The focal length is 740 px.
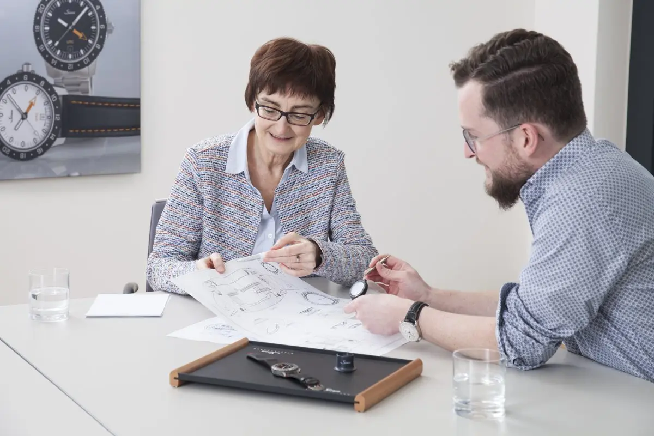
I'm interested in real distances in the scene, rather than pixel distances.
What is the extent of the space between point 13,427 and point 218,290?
2.18ft

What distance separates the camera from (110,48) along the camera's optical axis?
3355 mm

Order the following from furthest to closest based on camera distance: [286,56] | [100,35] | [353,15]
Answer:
[353,15] > [100,35] > [286,56]

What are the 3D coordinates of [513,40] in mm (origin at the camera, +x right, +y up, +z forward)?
(391, 372, 1550)

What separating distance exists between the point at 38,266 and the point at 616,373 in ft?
8.64

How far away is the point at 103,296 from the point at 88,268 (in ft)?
5.25

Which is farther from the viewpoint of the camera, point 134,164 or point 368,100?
point 368,100

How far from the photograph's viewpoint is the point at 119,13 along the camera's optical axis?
3.35 meters

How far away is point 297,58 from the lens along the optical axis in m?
2.27

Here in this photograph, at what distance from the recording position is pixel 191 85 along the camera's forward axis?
364 cm

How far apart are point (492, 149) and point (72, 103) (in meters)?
2.28

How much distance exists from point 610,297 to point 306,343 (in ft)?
2.06

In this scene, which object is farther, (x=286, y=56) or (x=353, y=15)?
(x=353, y=15)

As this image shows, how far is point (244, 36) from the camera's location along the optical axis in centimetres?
376

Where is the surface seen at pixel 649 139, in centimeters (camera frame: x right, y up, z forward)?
(183, 45, 420)

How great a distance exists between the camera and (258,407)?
1.25 m

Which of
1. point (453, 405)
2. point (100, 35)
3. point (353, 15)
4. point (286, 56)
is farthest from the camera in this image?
point (353, 15)

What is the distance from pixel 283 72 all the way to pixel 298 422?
51.2 inches

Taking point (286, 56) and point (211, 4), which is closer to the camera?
point (286, 56)

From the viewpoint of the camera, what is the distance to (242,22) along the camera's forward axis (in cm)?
374

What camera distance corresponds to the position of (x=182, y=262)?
210cm

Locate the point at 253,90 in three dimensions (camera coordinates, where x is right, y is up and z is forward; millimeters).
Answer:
(-228, 396, 2301)

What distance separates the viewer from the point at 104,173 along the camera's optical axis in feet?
11.3
